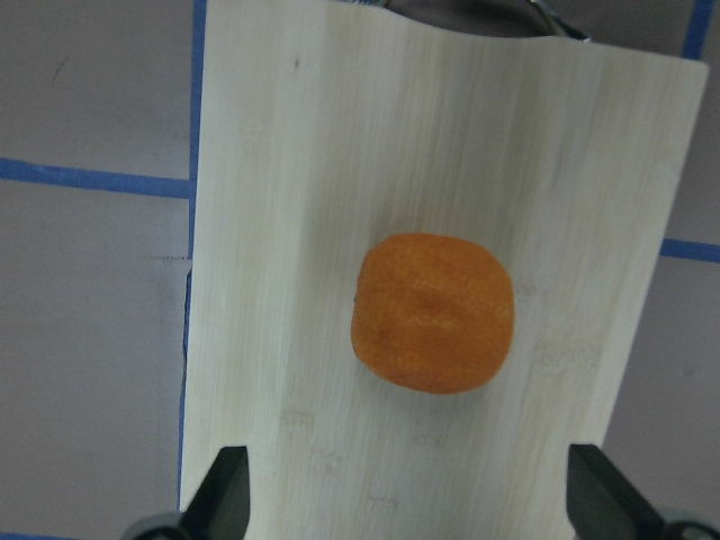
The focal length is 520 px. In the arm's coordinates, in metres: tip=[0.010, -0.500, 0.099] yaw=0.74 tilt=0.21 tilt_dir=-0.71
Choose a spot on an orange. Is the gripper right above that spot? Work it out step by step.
Orange: at (433, 315)
Spot straight below the gripper: (393, 392)
Gap right in the picture: about 0.013 m
Gap up in the picture: about 0.034 m
Picture right, in the arm's axes = (cos(yaw), sin(yaw)) = (cos(0.74), sin(0.74)) = (0.738, 0.674)
Picture up, in the arm's axes = (-sin(yaw), cos(yaw)) = (-0.674, 0.738)
Move = gap right * picture right + gap up * picture up = 0.013 * (0.738, 0.674) + 0.034 * (-0.674, 0.738) = (-0.013, 0.034) m
Target = tip + move = (0.010, -0.500) + (-0.013, 0.034) = (-0.003, -0.466) m
Length of the move = sqrt((-0.013)^2 + 0.034^2) = 0.036 m
Lined up (within 0.02 m)? 0.036 >= 0.02, so no
